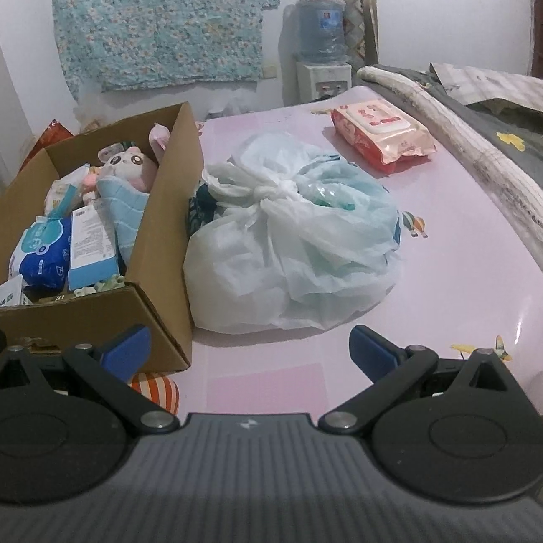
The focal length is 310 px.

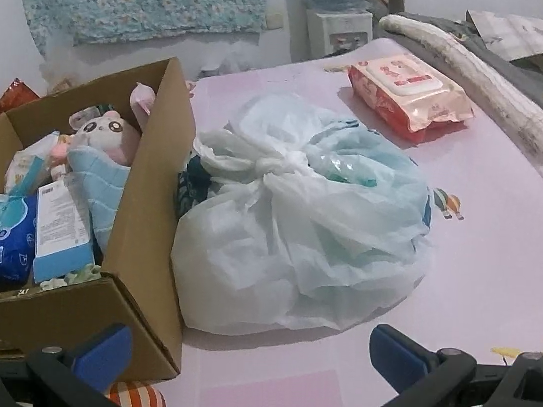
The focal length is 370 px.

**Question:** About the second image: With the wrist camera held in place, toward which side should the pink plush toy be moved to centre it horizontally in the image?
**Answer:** Right.

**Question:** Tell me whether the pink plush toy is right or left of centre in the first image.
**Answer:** Left.

